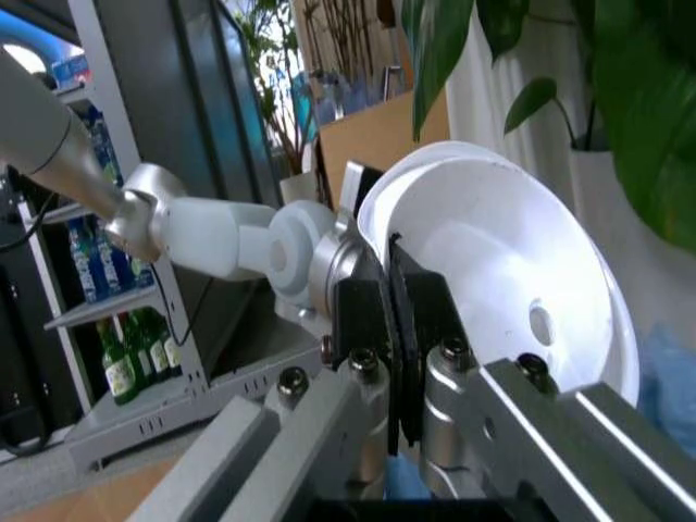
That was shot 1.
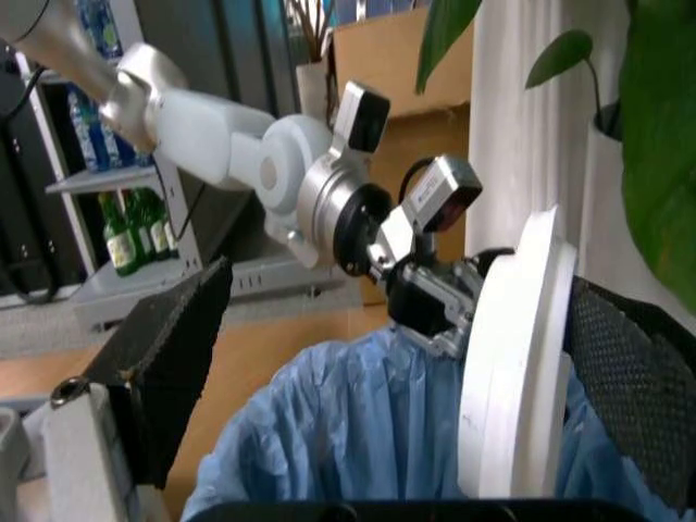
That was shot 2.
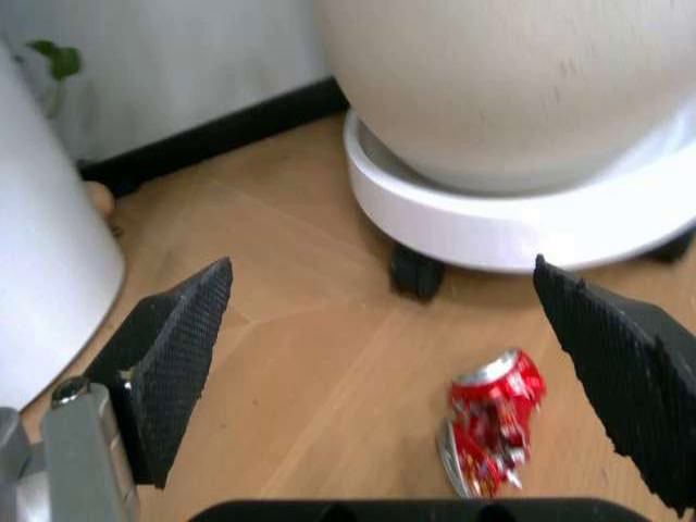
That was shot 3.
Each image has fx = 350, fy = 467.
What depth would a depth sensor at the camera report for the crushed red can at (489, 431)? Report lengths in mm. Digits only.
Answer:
259
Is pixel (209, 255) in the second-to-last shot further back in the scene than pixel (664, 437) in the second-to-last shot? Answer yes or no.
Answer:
yes
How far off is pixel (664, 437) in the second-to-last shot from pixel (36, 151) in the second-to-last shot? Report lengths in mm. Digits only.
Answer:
1780
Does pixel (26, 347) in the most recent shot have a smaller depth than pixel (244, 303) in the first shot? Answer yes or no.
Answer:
yes
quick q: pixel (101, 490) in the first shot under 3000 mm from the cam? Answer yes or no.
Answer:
yes
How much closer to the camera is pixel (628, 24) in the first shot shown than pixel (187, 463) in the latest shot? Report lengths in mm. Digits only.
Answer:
93
